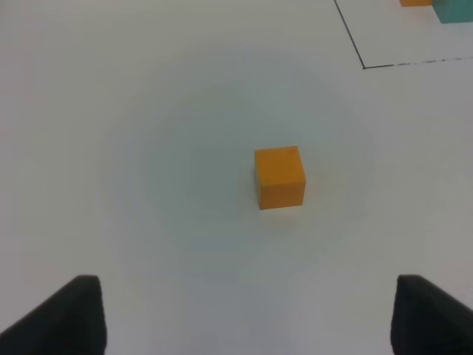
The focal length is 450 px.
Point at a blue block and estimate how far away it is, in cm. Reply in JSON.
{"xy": [452, 11], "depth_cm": 56.5}
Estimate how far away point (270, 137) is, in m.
0.464
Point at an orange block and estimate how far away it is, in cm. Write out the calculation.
Position in the image: (278, 166)
Opposite edges: (277, 147), (283, 206)
Size in the image = √((283 - 277)² + (206 - 147)²) = 59 px
Real size ≈ 5.4 cm
Depth = focal length · real size / size in the image = 450 · 5.4 / 59 = 41.2 cm
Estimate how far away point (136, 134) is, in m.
0.469
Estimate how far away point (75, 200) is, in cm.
42.2
